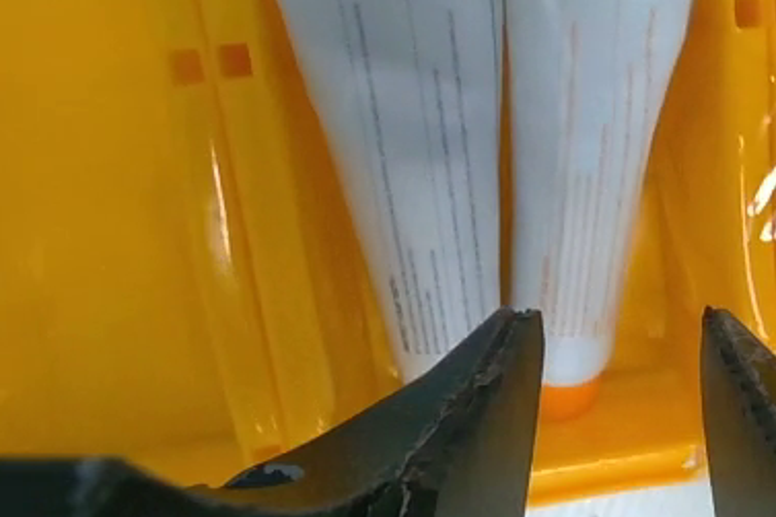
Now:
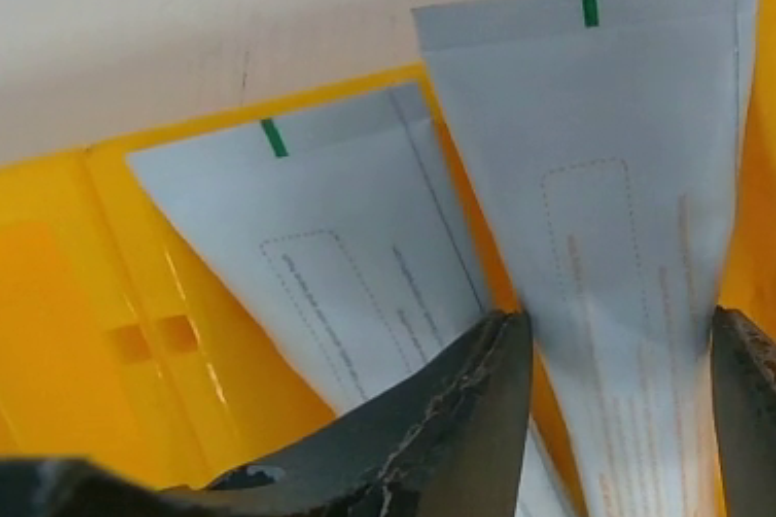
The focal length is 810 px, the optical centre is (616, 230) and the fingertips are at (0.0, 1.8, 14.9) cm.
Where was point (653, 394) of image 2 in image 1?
[606, 175]
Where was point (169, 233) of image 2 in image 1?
out of view
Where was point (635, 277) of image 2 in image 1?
[611, 65]
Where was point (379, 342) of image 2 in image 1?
[408, 95]
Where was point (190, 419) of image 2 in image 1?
[231, 138]
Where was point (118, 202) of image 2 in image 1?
out of view
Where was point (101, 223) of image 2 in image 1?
out of view
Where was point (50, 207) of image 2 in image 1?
out of view
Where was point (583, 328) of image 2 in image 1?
[567, 102]
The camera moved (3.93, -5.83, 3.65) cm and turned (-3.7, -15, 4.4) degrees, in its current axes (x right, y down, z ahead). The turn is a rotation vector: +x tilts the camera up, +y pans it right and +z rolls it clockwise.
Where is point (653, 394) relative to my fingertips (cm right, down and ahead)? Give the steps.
Same point in image 1: (606, 175)
Lens distortion: small
Without the rotation = (606, 175) rotated by (3.7, 15, -4.4) degrees = (816, 112)
Shift in y = 112 - 394 = -282 px
Pixels from centre = 112 - 230 = -118 px
Depth = (focal length · move down - pixels from centre · move ahead) / shift = (810 · (-5.83) - (-118) · 3.65) / (-282) = (-4722.3 - (-430.7)) / (-282) = -4291.6 / (-282) = 15.2 cm
Right of the camera = (x - centre x) · depth / focal length = (653 - 616) · 15.2 / 810 = 0.7 cm
Down from the camera = (y - centre y) · depth / focal length = (394 - 230) · 15.2 / 810 = 3.1 cm
From the fingertips = (right, down, depth) - fingertips = (0.7, 3.1, 15.2) - (0.0, 1.8, 14.9) = (0.7, 1.3, 0.3) cm
Would the fingertips close on that exact spot? maybe
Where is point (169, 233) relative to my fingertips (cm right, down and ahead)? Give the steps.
Same point in image 1: out of view, so can't triangulate
Estimated depth ≈ 13.4 cm
Right of the camera = (x - centre x) · depth / focal length = (169 - 616) · 13.4 / 810 = -7.4 cm
Down from the camera = (y - centre y) · depth / focal length = (233 - 230) · 13.4 / 810 = 0.0 cm
From the fingertips = (right, down, depth) - fingertips = (-7.4, 0.0, 13.4) - (0.0, 1.8, 14.9) = (-7.4, -1.8, -1.5) cm
Would the fingertips close on that exact spot? no
